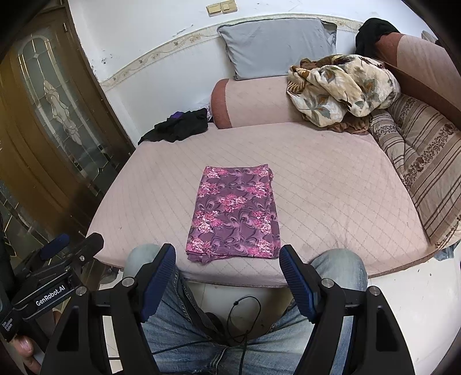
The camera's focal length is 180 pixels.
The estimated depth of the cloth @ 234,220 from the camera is 42.5 centimeters.
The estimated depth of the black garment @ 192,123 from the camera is 84.7 centimeters.
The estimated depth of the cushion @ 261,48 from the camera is 66.6 centimeters.
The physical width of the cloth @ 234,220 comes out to 21.6 centimeters.
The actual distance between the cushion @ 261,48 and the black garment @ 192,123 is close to 55.6 centimeters.
